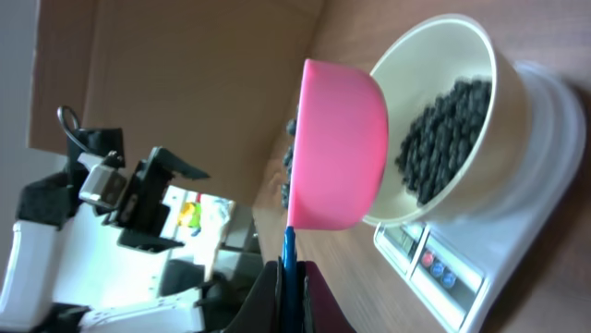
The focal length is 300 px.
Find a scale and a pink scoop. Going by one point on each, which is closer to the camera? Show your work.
Scale: at (454, 259), depth ≈ 25.4 cm
Pink scoop: at (342, 134), depth ≈ 10.8 cm
Depths: 10.8 < 25.4
Closer: pink scoop
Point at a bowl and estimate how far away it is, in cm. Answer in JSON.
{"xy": [444, 52], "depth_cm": 25.4}
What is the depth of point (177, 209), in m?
2.569
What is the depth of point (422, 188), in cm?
26.5
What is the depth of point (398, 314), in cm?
32.3
